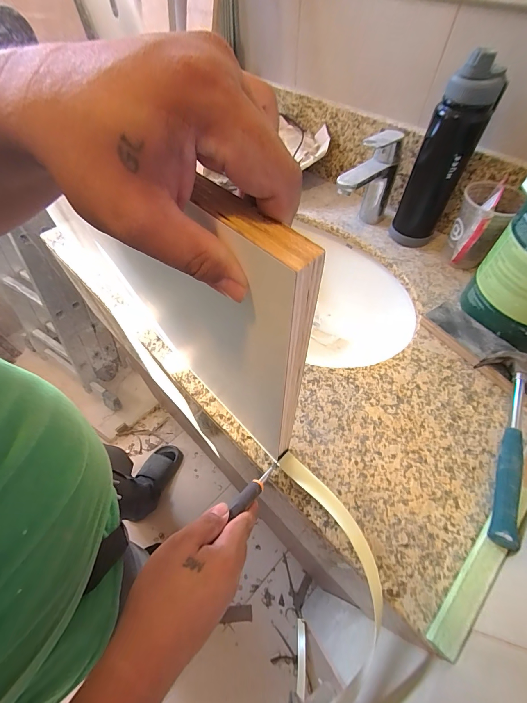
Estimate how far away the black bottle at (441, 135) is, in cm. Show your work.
Edge pixels: (494, 50), (398, 243)
Real size ≈ 36.2 cm
Size in pixels = √((494 - 398)² + (243 - 50)²) = 216 px
Focal length ≈ 300 px
Distance from the camera = focal length × real size / size in pixels = 300 × 36.2 / 216 = 50.3 cm
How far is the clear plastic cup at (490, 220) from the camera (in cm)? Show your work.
Edge pixels: (509, 186), (451, 265)
Real size ≈ 16.9 cm
Size in pixels = √((509 - 451)² + (265 - 186)²) = 98 px
Distance from the camera = focal length × real size / size in pixels = 300 × 16.9 / 98 = 51.7 cm
